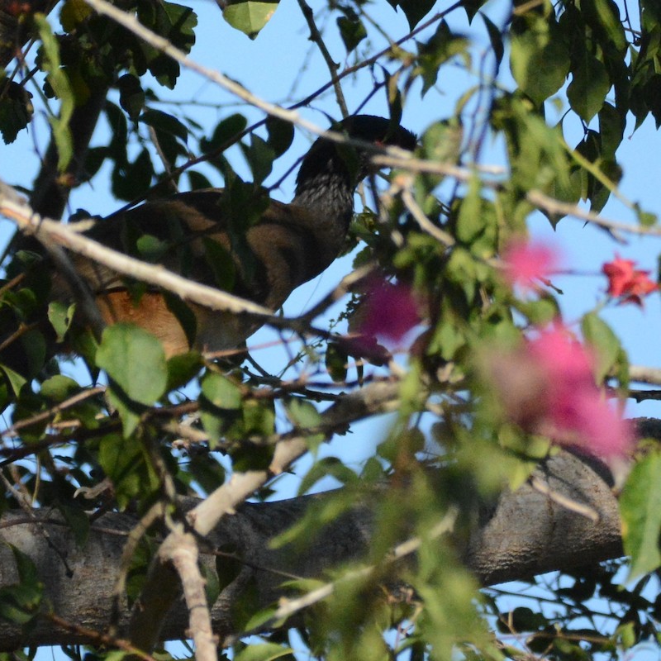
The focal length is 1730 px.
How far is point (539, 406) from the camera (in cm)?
77.8
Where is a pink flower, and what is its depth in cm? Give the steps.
Position in the image: (560, 394)
Edges: (511, 353), (627, 452)
Apparent size = sqrt((627 - 511)^2 + (452 - 353)^2) = 153 px
Real size: about 6.9 cm
Distance from the camera = focal length * real size / apparent size = 1730 * 6.9 / 153 = 78.0 cm
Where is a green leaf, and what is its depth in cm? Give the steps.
Position in the image: (58, 88)
Edges: (40, 13), (64, 169)
Apparent size = sqrt((64 - 40)^2 + (169 - 13)^2) = 158 px
Real size: about 7.9 cm
Distance from the camera = focal length * real size / apparent size = 1730 * 7.9 / 158 = 86.5 cm
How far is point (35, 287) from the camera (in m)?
1.100
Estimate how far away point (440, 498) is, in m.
0.739
